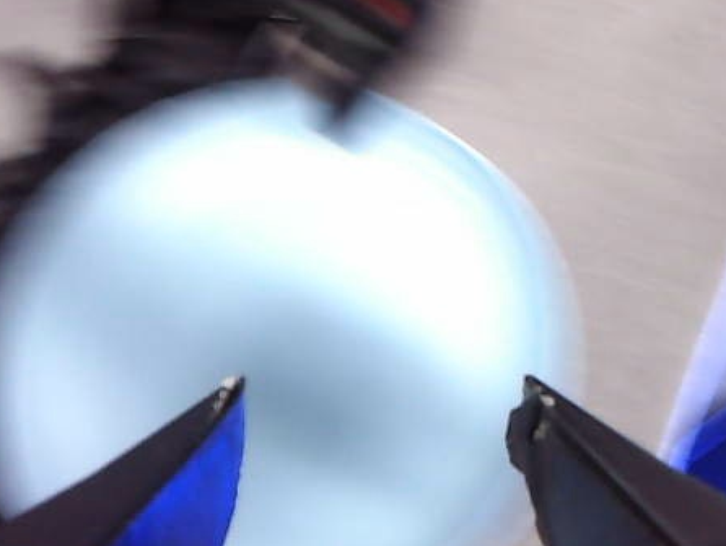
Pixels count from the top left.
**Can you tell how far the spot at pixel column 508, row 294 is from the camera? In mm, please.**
325mm

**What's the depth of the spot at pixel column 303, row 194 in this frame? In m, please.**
0.305m

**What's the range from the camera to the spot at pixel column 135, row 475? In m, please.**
0.096m

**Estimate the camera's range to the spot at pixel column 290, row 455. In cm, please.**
26.8cm

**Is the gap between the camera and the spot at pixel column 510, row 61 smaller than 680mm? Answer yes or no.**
Yes

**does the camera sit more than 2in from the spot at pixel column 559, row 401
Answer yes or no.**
Yes

